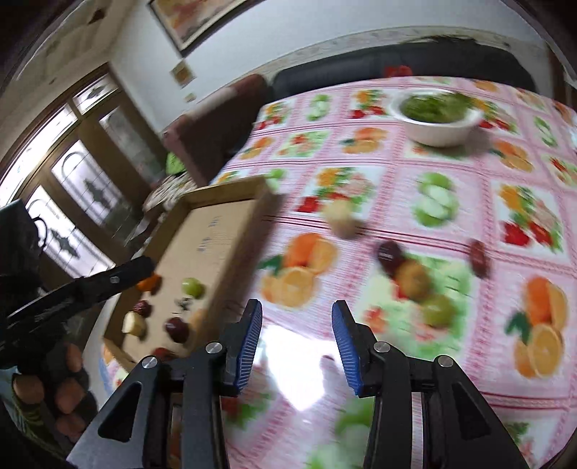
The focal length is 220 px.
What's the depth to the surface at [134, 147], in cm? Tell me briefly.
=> The depth of the surface at [134, 147] is 225.8 centimeters.
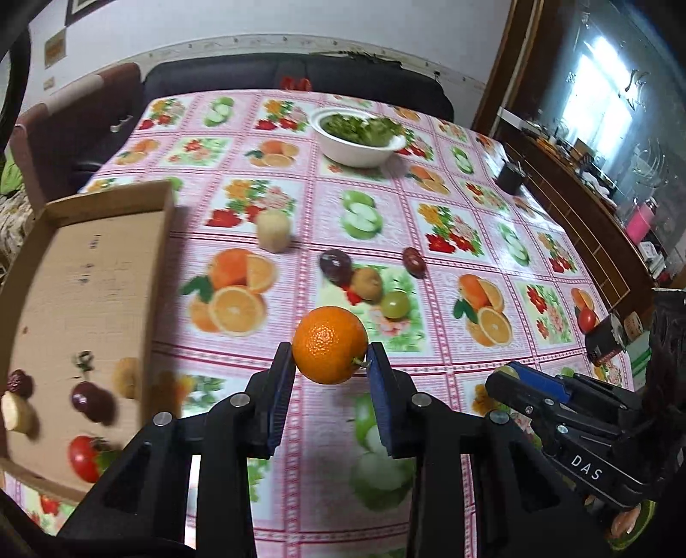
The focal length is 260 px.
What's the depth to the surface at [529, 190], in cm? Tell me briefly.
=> The depth of the surface at [529, 190] is 88.7 centimeters.
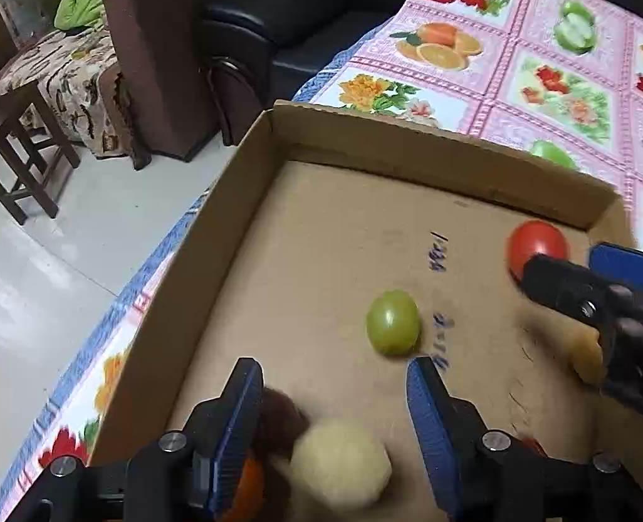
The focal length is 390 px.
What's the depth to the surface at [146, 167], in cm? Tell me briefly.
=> The depth of the surface at [146, 167] is 139.5 centimeters.
